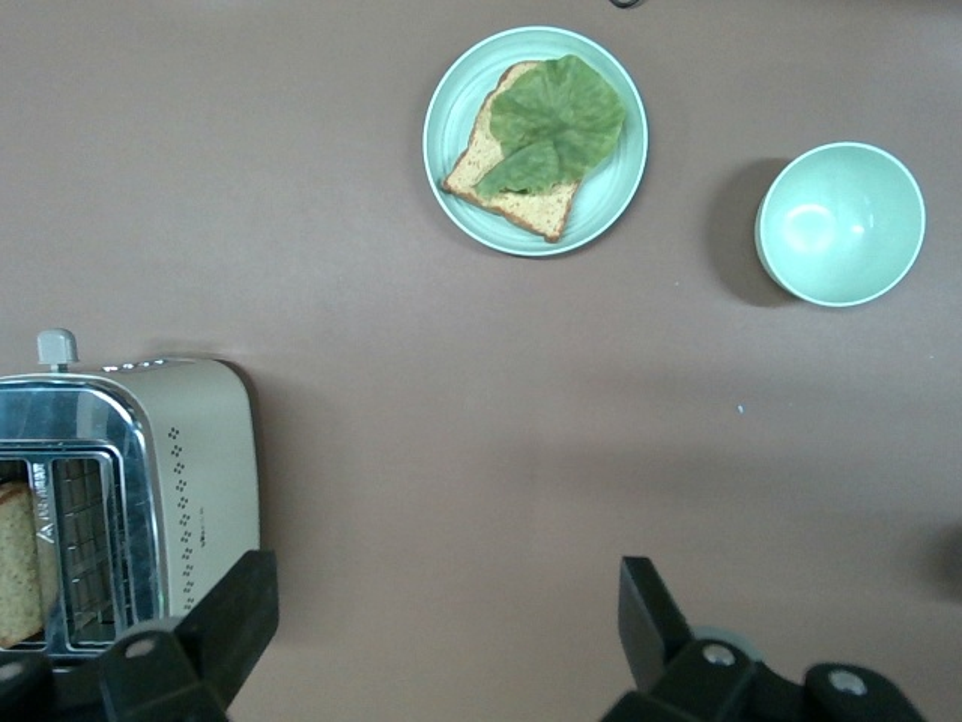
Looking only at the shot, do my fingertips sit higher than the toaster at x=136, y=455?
No.
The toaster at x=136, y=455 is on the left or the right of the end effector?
Left.
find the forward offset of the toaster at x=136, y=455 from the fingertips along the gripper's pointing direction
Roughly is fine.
Around 231 millimeters.
